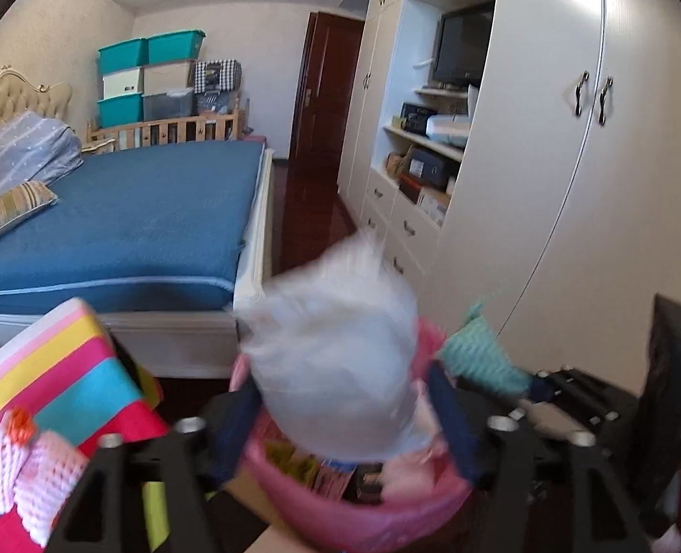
> how far is it point (293, 141) to point (430, 249)
Report lengths in centimetres. Just the number.
294.4
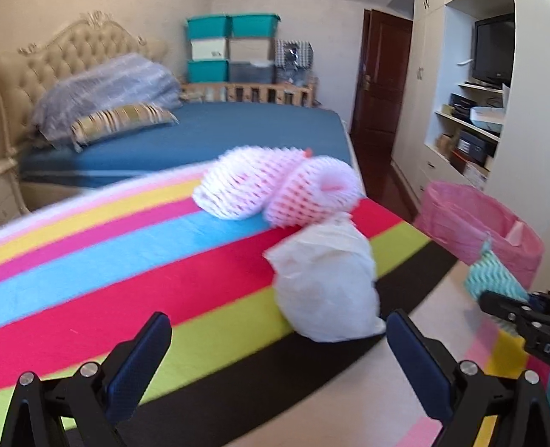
> how far is it point (157, 408) to point (151, 84)
Report lengths in centimetres. Just the number.
208.1
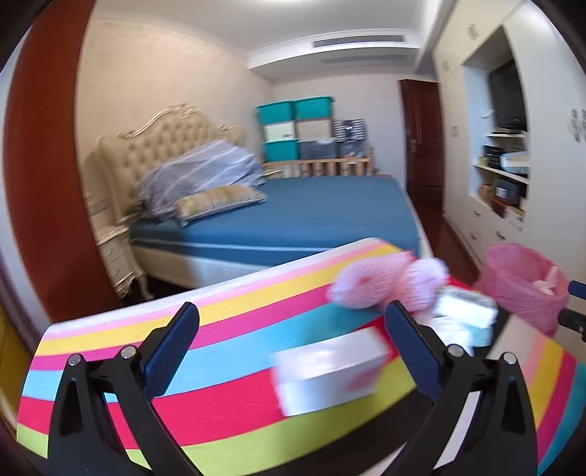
> how far is it point (330, 280) to point (412, 244)
Report lengths in centimetres. Just the number.
59.4
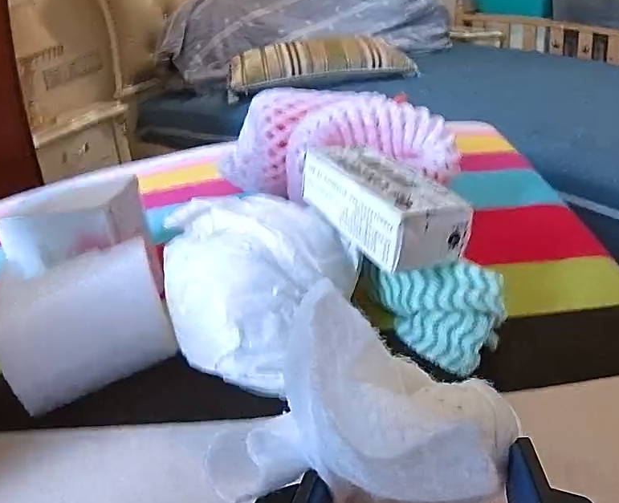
> how far is it point (576, 111) to point (389, 167)
Report lengths in centimetres. Just the number.
101.5
